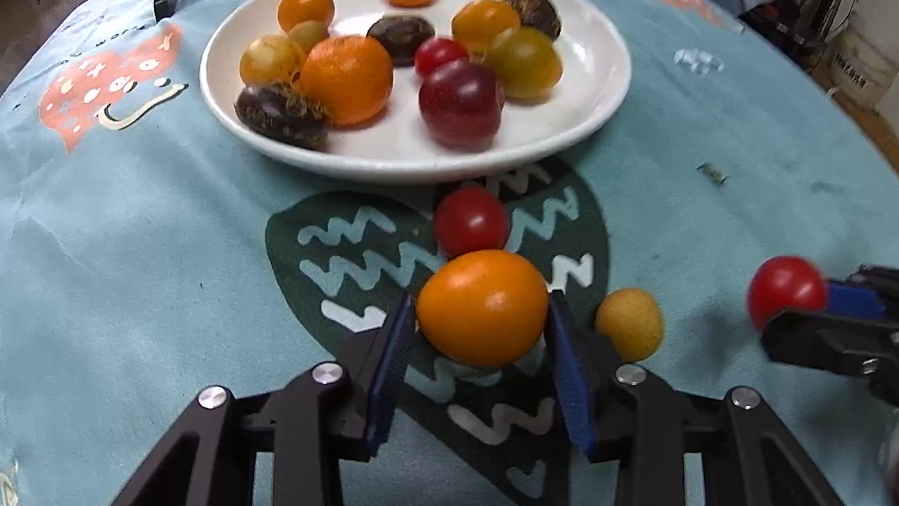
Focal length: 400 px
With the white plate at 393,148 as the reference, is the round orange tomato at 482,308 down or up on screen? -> down
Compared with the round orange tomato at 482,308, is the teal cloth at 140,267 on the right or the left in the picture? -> left
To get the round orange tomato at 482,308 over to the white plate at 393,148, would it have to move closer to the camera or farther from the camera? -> farther
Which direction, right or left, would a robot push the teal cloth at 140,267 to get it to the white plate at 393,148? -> right
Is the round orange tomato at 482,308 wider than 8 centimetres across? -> No.
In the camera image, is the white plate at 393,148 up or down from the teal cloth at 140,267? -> up
